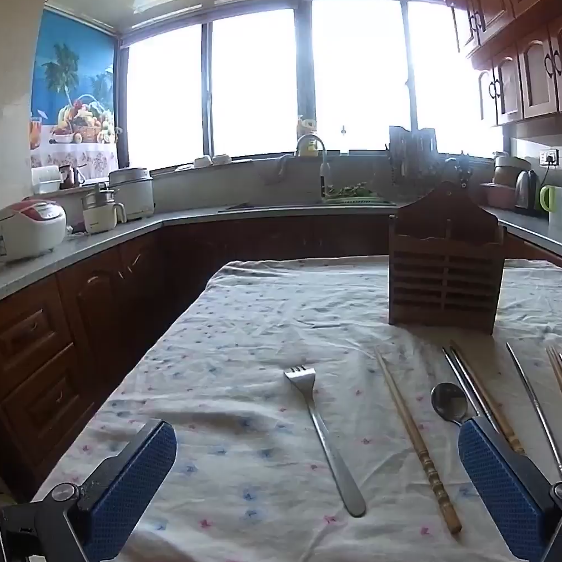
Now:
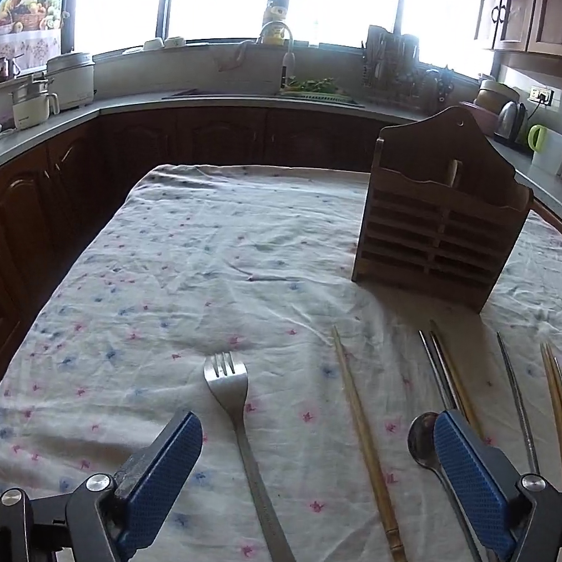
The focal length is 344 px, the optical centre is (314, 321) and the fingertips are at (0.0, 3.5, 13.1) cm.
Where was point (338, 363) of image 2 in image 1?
[379, 367]
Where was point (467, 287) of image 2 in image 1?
[476, 313]
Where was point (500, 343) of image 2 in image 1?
[509, 350]
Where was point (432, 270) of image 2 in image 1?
[446, 305]
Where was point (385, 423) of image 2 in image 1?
[416, 397]
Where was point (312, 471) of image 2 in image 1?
[362, 422]
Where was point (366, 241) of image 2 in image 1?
[394, 291]
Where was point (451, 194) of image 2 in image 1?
[447, 243]
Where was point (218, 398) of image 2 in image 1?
[296, 384]
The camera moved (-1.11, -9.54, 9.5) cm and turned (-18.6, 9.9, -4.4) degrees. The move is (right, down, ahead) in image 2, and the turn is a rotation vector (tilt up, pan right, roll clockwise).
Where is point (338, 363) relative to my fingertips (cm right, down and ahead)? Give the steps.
In image 1: (379, 367)
Lens distortion: small
With the camera's turn undone = (379, 367) rotated by (18.6, -9.9, 4.4) degrees = (319, 257)
Shift in y = 257 - 363 = -106 px
Pixels from centre = 257 - 321 = -64 px
Depth = (focal length * move down - pixels from centre * move ahead) / shift = (344 * (-9.54) - (-64) * 9.5) / (-106) = (-3281.76 - (-608)) / (-106) = -2673.76 / (-106) = 25.2 cm
Right of the camera = (x - centre x) * depth / focal length = (338 - 314) * 25.2 / 344 = 1.8 cm
Down from the camera = (y - centre y) * depth / focal length = (363 - 321) * 25.2 / 344 = 3.1 cm
Offset = (right, down, depth) - fingertips = (1.8, 3.1, 25.2) - (0.0, 3.5, 13.1) = (1.8, -0.4, 12.1) cm
Is that point where the fingertips would close? no
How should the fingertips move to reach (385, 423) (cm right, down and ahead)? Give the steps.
In image 1: (416, 397)
Lens distortion: small
With the camera's turn undone = (416, 397) rotated by (18.6, -9.9, 4.4) degrees = (351, 288)
Shift in y = 288 - 423 = -135 px
Pixels from centre = 288 - 321 = -33 px
Depth = (focal length * move down - pixels from centre * move ahead) / shift = (344 * (-9.54) - (-33) * 9.5) / (-135) = (-3281.76 - (-313.5)) / (-135) = -2968.26 / (-135) = 22.0 cm
Right of the camera: about 4.8 cm
Down from the camera: about 6.9 cm
Offset = (right, down, depth) - fingertips = (4.8, 6.9, 22.0) - (0.0, 3.5, 13.1) = (4.8, 3.4, 8.9) cm
Is that point where the fingertips would close? no
